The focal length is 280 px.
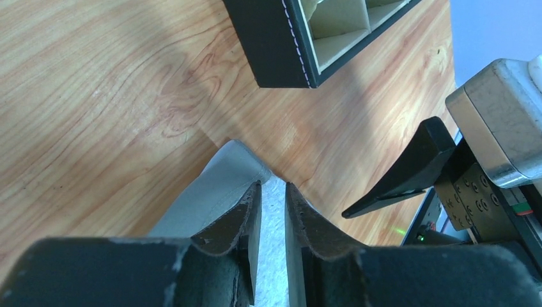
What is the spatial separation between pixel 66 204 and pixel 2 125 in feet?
0.128

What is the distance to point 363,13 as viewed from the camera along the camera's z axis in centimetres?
17.0

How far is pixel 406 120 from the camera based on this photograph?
13.88 inches

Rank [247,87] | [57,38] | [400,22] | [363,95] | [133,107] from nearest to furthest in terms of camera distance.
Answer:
[57,38] → [133,107] → [247,87] → [363,95] → [400,22]

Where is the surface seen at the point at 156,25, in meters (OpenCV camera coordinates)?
(-0.058, -0.064, 0.134)

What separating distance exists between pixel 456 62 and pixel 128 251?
24.53 inches

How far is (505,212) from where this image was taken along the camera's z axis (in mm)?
131

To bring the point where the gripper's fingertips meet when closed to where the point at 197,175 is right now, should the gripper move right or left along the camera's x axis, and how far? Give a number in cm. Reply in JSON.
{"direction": "left", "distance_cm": 4.5}

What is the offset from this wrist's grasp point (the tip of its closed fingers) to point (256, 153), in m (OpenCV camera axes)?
(-0.012, -0.019, 0.042)

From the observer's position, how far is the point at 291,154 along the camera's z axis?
21.6 centimetres

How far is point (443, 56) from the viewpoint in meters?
0.407

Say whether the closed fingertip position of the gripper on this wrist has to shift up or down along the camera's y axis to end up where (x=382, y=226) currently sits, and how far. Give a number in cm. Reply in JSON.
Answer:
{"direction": "down", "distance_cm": 7.4}

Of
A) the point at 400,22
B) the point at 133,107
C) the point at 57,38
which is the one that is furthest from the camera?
the point at 400,22

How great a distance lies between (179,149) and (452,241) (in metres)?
0.410

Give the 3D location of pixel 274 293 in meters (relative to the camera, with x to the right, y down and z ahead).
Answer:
(-0.001, 0.108, 0.216)

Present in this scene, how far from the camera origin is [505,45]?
1.466ft

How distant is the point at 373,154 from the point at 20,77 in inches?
11.48

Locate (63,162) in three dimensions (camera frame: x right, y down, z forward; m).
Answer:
(-0.092, 0.003, 0.118)

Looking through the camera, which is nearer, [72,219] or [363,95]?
[72,219]

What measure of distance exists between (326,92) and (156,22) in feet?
0.468

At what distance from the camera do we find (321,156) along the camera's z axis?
0.243 m

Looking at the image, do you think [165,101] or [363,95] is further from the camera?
[363,95]

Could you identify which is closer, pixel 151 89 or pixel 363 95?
pixel 151 89

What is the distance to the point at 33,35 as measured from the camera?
4.13 inches

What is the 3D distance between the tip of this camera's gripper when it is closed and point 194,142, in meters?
0.053

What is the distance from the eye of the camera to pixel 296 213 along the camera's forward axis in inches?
3.94

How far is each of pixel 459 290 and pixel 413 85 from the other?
368 millimetres
